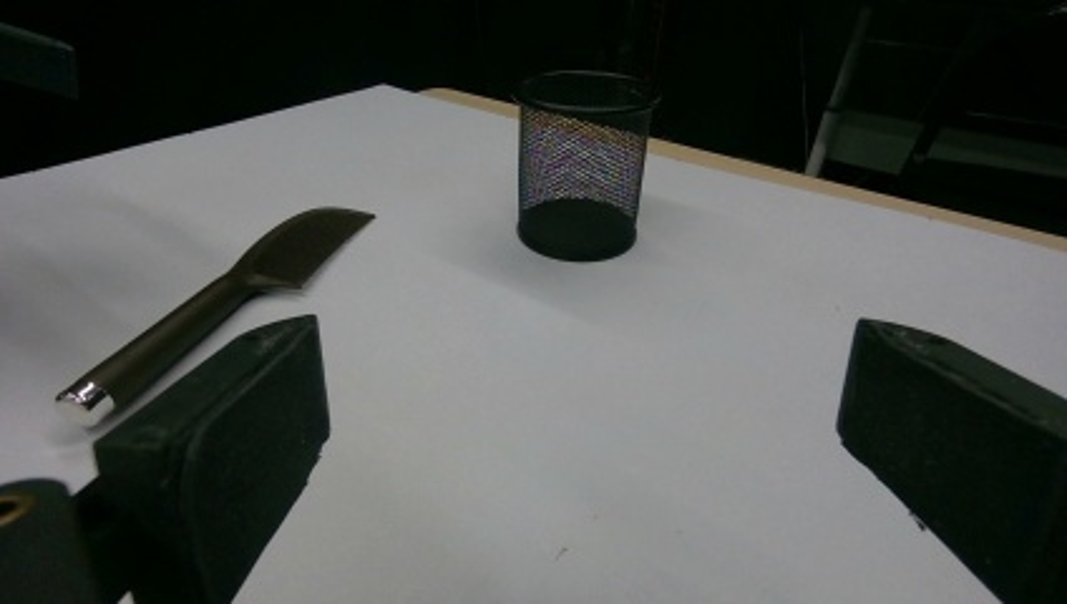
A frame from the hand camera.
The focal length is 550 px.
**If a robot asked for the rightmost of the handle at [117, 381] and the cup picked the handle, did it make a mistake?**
yes

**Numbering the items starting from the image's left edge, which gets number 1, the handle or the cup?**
the handle

